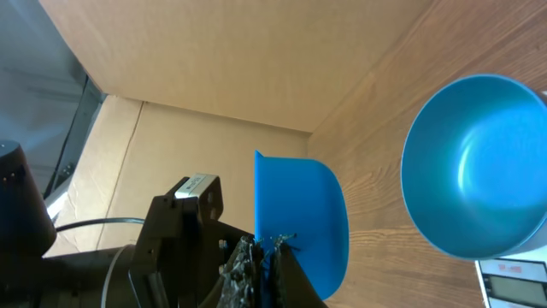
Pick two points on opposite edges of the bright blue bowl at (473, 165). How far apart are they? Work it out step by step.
Physical size ≈ 16.3 cm
Edge pixels: (473, 75), (473, 258)
Size in pixels = 258 - 75 = 183 px
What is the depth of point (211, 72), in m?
0.69
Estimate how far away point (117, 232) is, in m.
0.75
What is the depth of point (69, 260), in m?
0.16
